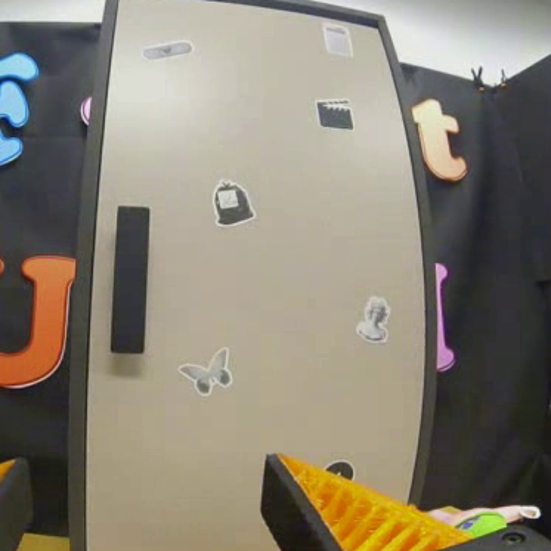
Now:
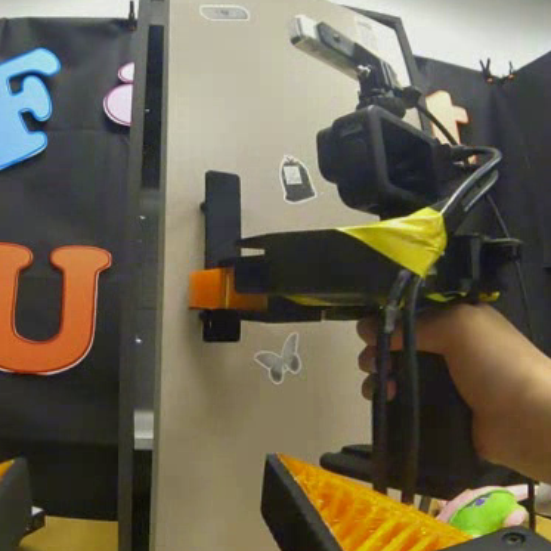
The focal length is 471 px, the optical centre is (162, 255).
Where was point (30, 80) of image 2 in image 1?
[7, 85]
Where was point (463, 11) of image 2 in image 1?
[456, 18]
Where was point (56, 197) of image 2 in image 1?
[30, 205]
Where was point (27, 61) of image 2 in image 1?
[4, 66]
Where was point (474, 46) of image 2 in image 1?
[467, 54]
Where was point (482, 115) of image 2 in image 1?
[472, 125]
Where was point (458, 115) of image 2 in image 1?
[448, 125]
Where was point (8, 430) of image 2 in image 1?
out of view
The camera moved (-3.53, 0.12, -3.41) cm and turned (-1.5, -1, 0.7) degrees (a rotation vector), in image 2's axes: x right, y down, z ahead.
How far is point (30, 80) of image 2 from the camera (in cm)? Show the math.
Match in image 1: (7, 85)
Lens distortion: too large to triangulate
Estimated depth ≈ 104.1 cm
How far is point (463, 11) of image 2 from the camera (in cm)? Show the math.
Match in image 1: (456, 18)
Lens distortion: too large to triangulate
Estimated depth ≈ 153.4 cm
